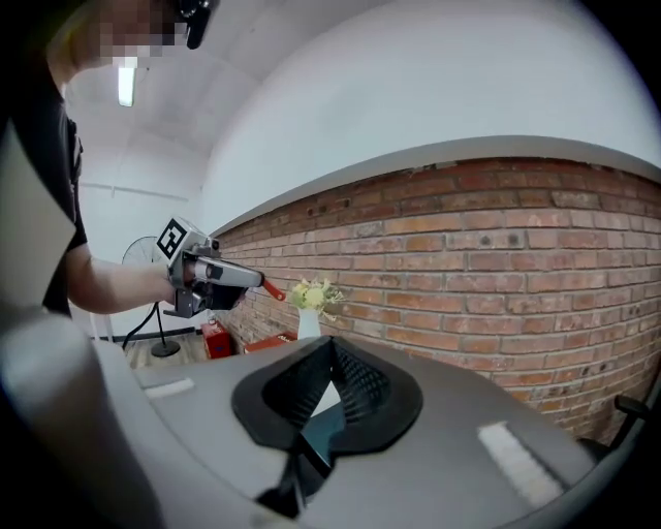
How far from the camera would you say the surface at (x=201, y=221) is in centimetres? No need to be exact. Number only.
Answer: 175
How far apart, point to point, are the surface at (x=298, y=253) and the surface at (x=315, y=327) in centimetres? No need to be exact. Number only.
Answer: 36
Tell me the distance from the viewpoint to the surface at (x=233, y=145). Give it in centimetres. No need to be exact. Number only.
Answer: 116
Compute the depth of the surface at (x=217, y=186) in camera coordinates. Give it in centimetres. No need to be exact. Number only.
Answer: 133
what is distance of the surface at (x=315, y=327) to the camera
Give it in centimetres. No need to be exact. Number only.
Answer: 53
When you look at this photo, can you tell me which of the two, the surface at (x=368, y=191) or the surface at (x=276, y=123), is positioned farther away from the camera that took it?
Answer: surface at (x=276, y=123)
